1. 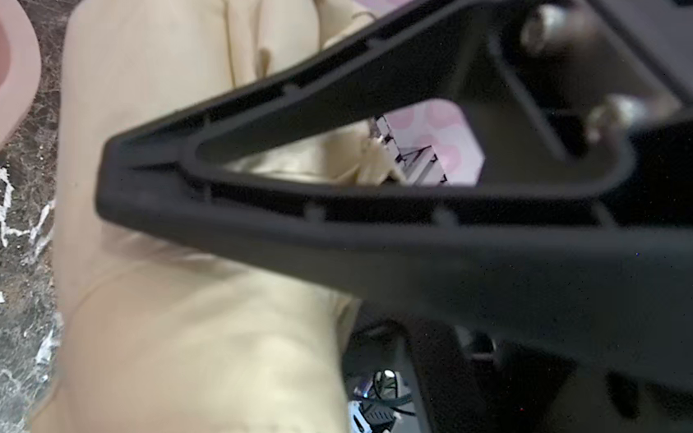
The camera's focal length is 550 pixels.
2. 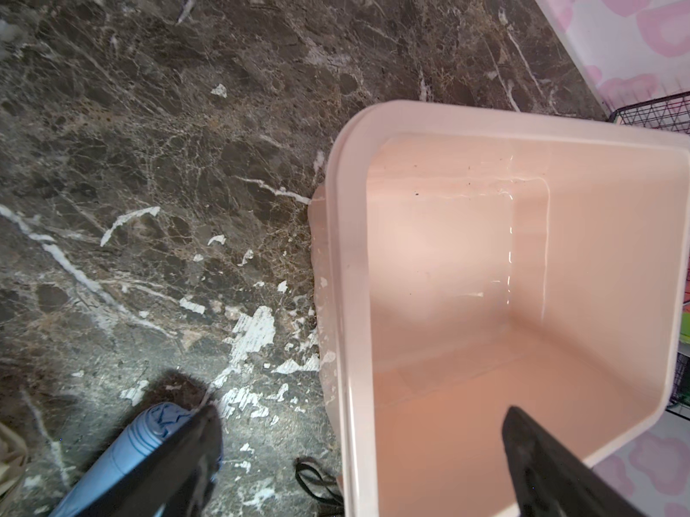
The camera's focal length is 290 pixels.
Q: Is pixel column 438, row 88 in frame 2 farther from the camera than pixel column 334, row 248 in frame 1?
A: Yes.
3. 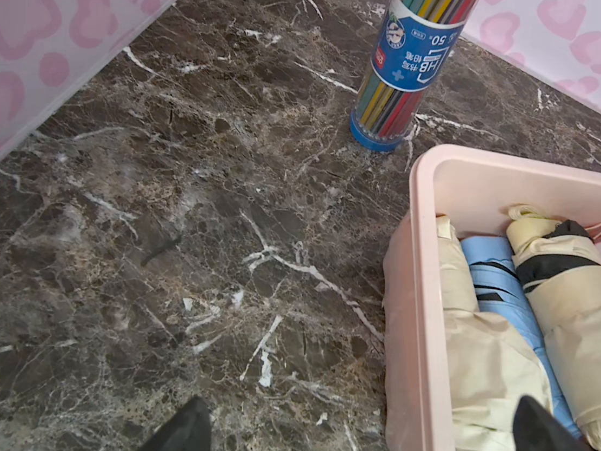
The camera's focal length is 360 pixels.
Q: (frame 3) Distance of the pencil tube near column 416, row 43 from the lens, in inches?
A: 10.9 inches.
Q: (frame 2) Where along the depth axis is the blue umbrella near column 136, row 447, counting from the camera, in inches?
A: 7.5 inches.
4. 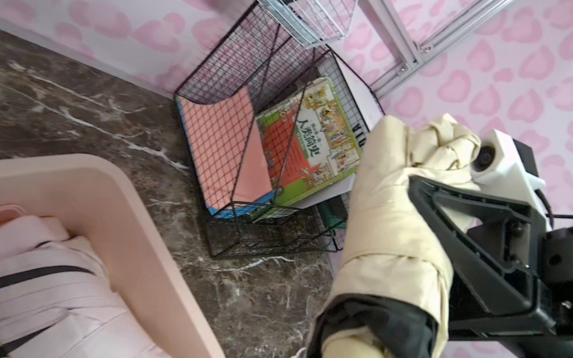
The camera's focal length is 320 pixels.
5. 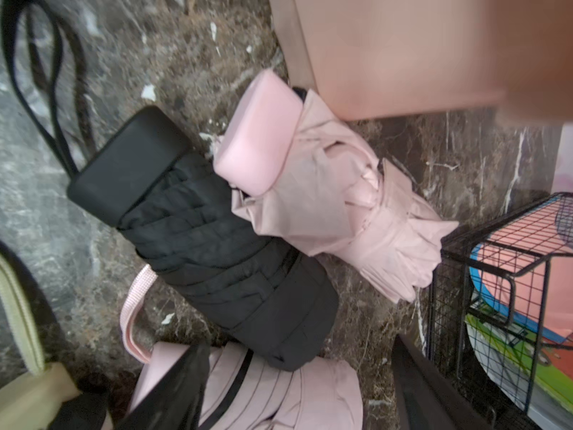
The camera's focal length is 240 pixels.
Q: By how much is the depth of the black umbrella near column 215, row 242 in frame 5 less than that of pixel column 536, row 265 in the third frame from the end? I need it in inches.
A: 5.7 inches.
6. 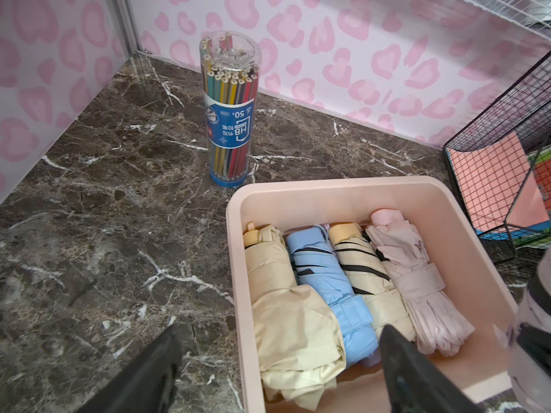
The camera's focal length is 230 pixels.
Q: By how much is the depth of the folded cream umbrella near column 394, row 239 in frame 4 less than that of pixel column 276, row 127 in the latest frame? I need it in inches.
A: 13.9 inches.
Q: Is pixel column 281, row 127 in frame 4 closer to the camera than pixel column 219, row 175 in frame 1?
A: No.
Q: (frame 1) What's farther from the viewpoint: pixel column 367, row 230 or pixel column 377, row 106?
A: Pixel column 377, row 106.
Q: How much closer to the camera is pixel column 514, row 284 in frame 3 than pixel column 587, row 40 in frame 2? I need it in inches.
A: 2.2 inches.
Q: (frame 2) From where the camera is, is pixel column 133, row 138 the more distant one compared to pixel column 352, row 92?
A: No.
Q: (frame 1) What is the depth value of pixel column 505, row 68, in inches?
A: 3.8 inches.
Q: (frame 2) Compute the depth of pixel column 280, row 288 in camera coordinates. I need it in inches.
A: 9.8 inches.
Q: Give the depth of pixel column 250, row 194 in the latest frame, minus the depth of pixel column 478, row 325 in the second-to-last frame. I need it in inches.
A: -2.3 inches.
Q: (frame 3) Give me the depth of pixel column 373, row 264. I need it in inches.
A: 14.0 inches.
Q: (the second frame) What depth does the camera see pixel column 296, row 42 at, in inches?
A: 9.0 inches.
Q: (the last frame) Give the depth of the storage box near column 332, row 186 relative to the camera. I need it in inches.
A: 10.5 inches.
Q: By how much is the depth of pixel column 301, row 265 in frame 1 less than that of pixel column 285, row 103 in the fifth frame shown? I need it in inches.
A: 1.1 inches.
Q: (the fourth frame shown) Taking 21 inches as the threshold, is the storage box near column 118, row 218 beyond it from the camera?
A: No.
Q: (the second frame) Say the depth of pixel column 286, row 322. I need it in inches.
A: 10.0 inches.
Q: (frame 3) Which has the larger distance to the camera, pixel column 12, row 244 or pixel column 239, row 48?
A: Pixel column 239, row 48.
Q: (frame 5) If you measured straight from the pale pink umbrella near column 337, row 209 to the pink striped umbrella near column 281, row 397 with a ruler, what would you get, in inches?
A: 4.8 inches.
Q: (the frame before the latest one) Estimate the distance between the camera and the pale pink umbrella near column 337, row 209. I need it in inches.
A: 4.2 inches.
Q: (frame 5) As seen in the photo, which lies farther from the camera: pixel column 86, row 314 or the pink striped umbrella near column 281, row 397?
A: The pink striped umbrella near column 281, row 397.
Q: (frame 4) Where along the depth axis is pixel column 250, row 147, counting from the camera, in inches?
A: 23.2 inches.
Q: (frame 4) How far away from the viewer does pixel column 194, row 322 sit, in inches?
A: 10.3 inches.
